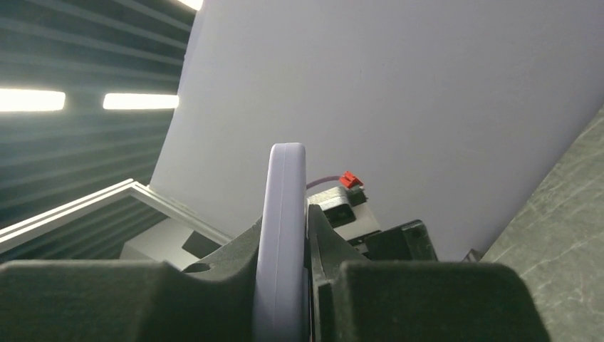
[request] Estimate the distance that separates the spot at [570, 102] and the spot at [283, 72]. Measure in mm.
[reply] 628 mm
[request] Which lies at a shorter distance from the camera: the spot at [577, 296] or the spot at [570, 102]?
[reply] the spot at [577, 296]
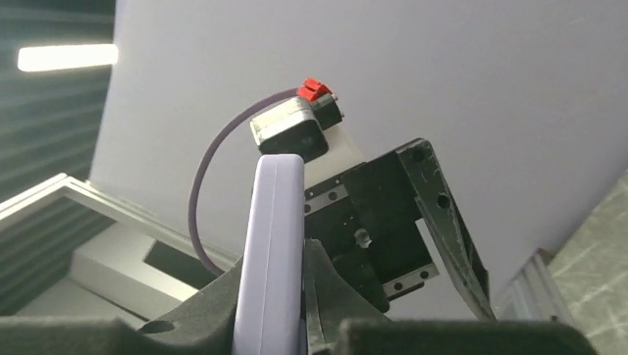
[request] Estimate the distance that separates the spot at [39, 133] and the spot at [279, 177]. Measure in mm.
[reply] 3174 mm
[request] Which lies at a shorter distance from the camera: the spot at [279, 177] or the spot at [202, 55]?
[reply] the spot at [279, 177]
